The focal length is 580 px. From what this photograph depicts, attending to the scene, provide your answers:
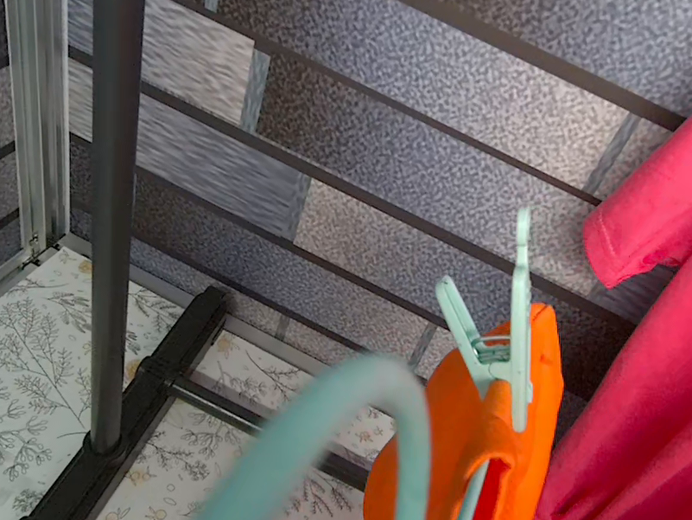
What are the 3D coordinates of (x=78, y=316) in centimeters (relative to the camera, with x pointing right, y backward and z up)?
(-27.1, -61.7, -5.2)

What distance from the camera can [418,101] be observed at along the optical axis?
484mm

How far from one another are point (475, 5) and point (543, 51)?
6.1cm

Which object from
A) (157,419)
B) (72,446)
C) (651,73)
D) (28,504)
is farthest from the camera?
(157,419)

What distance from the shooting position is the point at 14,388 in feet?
1.798

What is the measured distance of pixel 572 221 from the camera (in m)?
0.494

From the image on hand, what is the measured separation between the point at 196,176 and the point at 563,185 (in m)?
0.361

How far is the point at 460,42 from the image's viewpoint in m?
0.447

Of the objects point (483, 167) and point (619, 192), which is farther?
point (483, 167)

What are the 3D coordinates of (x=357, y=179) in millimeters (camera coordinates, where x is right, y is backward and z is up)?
(13, -545, 71)

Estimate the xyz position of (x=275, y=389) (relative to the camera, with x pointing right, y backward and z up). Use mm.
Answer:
(-71, -622, -126)

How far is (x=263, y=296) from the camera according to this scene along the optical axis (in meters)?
0.667

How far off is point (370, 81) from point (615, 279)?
248 millimetres

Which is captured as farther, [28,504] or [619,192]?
[28,504]

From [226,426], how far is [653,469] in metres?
0.375

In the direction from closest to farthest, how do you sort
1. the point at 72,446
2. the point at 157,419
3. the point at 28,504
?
the point at 28,504, the point at 72,446, the point at 157,419

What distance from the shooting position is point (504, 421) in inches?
7.35

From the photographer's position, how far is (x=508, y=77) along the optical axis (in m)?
0.448

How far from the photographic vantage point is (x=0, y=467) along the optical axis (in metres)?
0.500

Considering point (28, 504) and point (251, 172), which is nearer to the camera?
point (28, 504)

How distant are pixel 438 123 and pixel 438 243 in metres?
0.113

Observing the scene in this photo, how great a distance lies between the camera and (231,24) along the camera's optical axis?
50.5cm

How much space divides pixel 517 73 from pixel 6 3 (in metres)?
0.451
